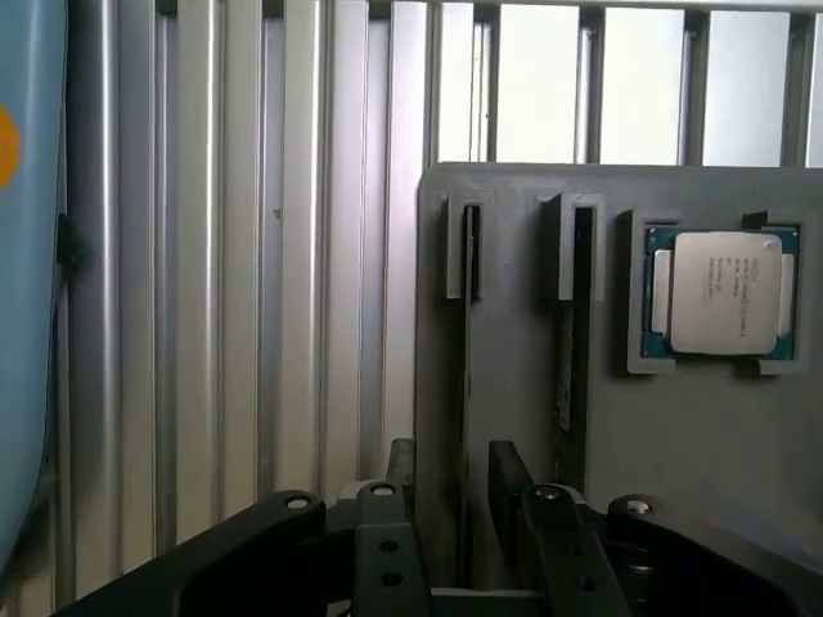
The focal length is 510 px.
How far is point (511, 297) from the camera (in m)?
0.19
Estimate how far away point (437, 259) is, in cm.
19.0
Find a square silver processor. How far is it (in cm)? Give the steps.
Pixel: (727, 273)
Edge pixels: (722, 355), (729, 232)
Span in the image = √((729 − 722)² + (355 − 232)²) = 123 px
Actual span ≈ 4.2 cm
Depth = focal length × actual span ÷ span in the image = 510 × 4.2 ÷ 123 = 17.4 cm
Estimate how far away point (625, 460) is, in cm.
18.9
